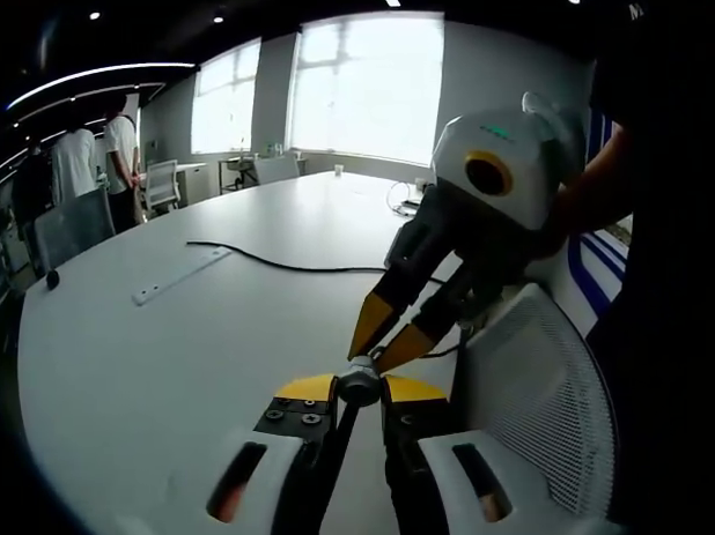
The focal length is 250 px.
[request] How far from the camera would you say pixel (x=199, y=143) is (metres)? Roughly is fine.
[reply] 3.32
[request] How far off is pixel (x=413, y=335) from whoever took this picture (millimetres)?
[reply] 140
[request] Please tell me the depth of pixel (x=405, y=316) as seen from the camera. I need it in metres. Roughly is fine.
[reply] 0.45
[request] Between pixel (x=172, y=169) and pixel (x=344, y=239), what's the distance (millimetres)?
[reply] 3177
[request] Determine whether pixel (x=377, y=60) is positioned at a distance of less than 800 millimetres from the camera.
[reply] nope
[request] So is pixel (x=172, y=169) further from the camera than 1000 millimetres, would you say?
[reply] yep
